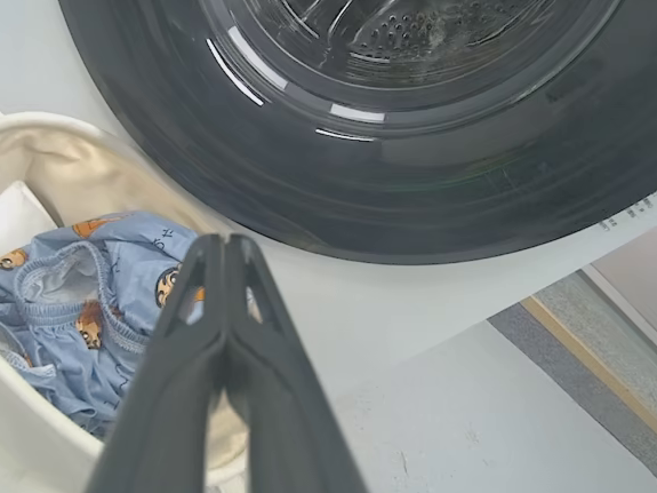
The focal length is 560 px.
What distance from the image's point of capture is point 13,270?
0.411 metres

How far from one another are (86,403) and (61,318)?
2.38 inches

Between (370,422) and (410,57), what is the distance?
22.42 inches

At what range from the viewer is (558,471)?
1155mm

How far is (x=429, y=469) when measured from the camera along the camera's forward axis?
88.6 cm

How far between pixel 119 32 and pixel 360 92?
0.197 metres

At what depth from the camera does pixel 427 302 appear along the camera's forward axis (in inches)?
21.36

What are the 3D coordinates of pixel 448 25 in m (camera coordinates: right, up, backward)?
(0.089, 0.162, -0.417)

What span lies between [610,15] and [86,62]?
0.375 meters

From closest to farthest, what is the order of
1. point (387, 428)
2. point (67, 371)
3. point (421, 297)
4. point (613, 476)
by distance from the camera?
point (67, 371) < point (421, 297) < point (387, 428) < point (613, 476)

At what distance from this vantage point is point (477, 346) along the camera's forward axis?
1210 millimetres

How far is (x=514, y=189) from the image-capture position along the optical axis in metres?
0.424

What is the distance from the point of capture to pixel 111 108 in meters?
0.440

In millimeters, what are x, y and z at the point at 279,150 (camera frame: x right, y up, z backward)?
(-38, 75, -447)

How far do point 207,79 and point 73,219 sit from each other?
0.640 feet

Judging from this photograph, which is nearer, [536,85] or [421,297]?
[536,85]

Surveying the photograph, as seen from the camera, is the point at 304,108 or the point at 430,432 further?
the point at 430,432

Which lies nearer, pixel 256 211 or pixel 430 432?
pixel 256 211

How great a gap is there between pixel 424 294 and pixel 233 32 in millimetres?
287

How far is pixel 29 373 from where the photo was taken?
1.111ft

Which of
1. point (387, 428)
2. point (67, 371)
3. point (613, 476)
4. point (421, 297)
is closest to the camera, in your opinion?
point (67, 371)

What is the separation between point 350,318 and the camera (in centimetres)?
57.0

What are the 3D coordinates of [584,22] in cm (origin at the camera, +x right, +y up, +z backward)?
(16.6, 14.5, -37.6)
